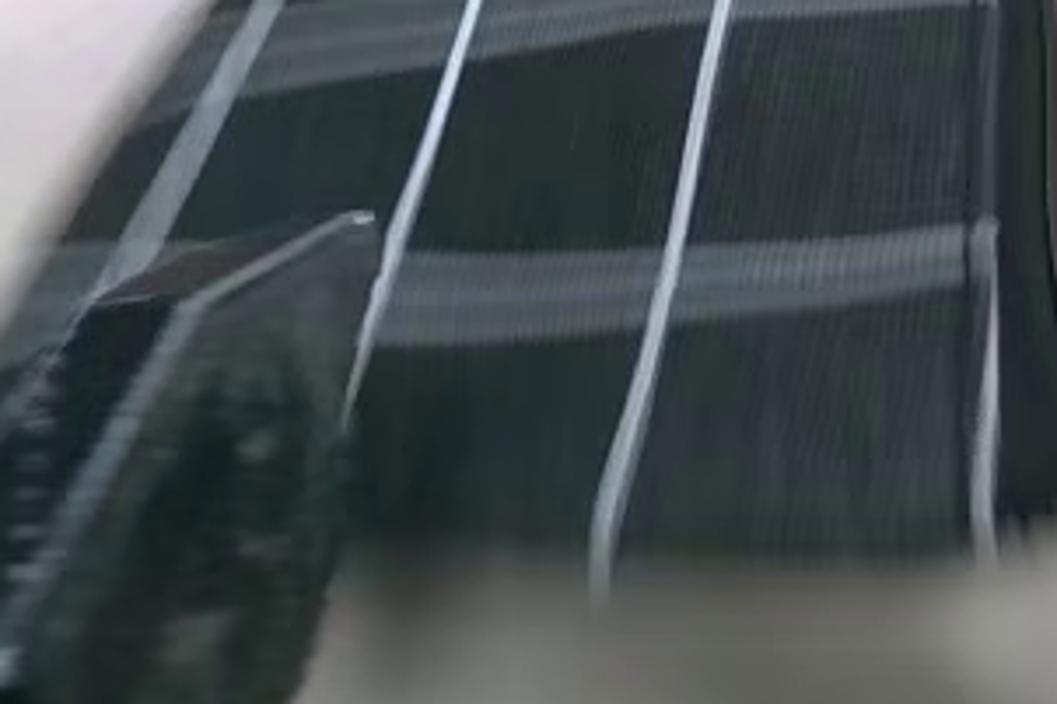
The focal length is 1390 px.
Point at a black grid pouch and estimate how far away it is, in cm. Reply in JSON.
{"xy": [712, 194], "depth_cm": 13.8}
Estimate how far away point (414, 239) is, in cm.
13.9
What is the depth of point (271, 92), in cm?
16.2
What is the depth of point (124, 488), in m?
0.06
